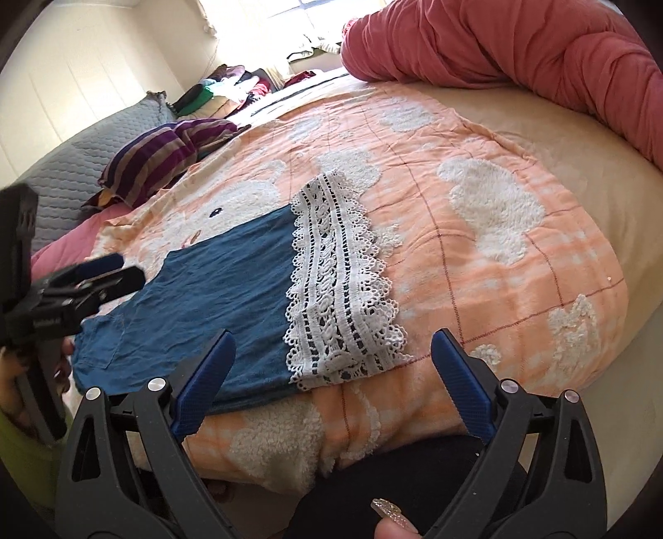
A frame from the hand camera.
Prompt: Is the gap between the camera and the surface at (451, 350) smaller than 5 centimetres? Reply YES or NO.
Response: NO.

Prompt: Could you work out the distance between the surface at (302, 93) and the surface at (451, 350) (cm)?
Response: About 127.5 centimetres, straight-line.

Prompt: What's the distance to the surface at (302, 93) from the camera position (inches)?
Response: I'd estimate 40.2 inches.

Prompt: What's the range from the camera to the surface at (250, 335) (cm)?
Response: It's roughly 18.6 centimetres from the lens.

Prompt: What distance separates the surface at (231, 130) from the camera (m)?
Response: 0.861 metres, roughly.

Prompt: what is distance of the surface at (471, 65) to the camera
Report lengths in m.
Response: Roughly 0.359 metres from the viewpoint.

